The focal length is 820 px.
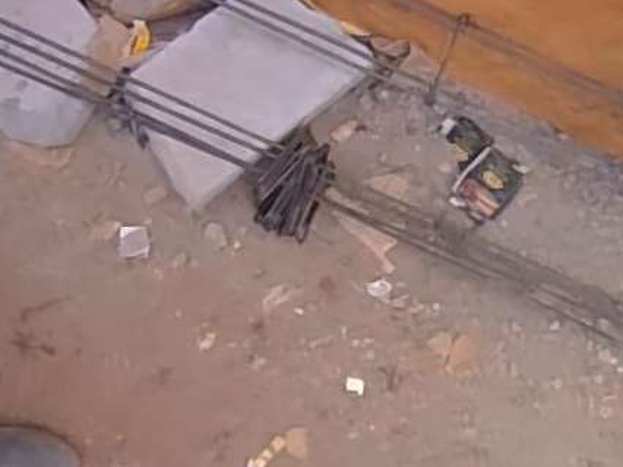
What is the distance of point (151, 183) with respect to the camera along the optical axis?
1.119m

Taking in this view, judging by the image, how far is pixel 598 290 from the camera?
1150 mm

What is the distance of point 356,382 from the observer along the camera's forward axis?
1.137 meters

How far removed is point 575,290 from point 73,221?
696 mm

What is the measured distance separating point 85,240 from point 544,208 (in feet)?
2.101

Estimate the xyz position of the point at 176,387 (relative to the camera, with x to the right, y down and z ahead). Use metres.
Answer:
(-0.182, 0.204, 1.110)

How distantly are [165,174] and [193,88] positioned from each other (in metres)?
0.128

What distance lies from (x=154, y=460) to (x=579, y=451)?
577 millimetres

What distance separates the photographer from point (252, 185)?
1.116 metres

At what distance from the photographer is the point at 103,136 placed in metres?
1.123

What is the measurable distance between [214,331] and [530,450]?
46.1 centimetres

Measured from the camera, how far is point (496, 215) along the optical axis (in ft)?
3.787

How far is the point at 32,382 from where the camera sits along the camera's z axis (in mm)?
1102

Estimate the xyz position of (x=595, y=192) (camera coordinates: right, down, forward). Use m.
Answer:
(0.399, -0.059, 1.161)

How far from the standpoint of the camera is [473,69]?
1132mm

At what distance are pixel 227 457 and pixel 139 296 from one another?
245 millimetres

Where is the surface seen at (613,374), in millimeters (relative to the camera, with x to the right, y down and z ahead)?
(413, 190, 1144)

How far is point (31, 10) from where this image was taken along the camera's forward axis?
1.077 metres
